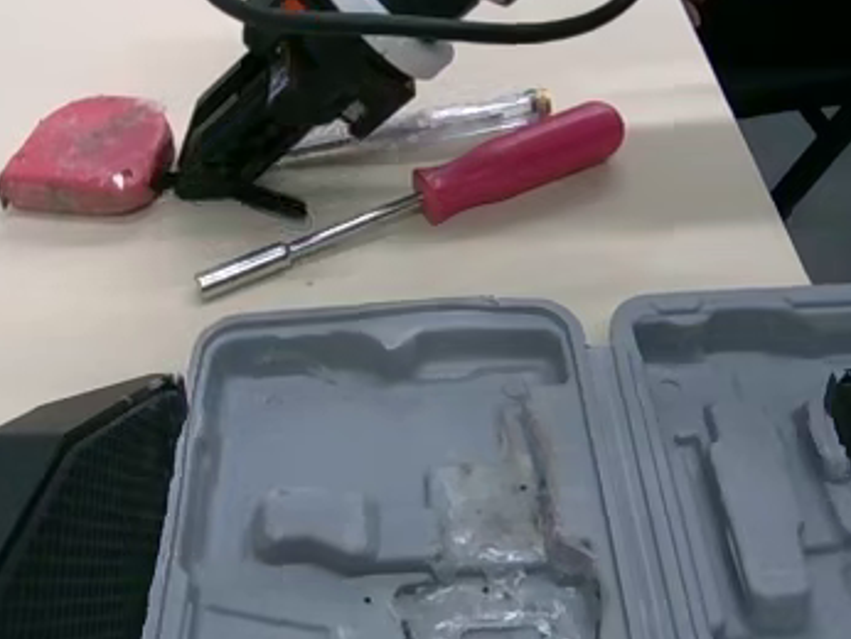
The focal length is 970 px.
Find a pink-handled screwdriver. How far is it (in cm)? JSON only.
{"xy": [571, 141], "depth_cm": 37.2}
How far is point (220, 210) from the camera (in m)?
0.379
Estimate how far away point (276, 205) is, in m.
0.373
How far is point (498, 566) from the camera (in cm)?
25.6
